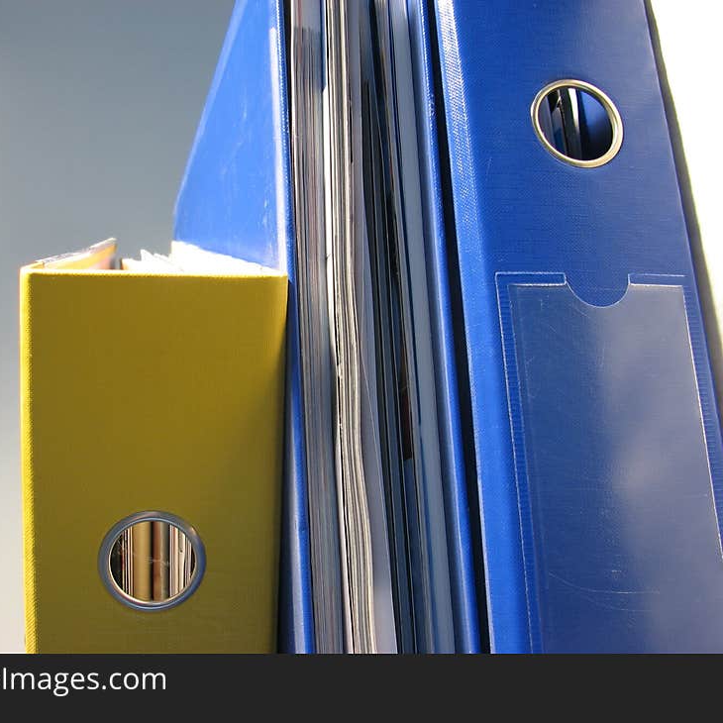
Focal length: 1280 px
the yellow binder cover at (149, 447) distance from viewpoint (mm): 370
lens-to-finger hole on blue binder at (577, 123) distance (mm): 371
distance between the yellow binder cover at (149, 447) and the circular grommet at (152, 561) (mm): 34
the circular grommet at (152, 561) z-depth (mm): 376
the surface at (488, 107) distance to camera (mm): 356
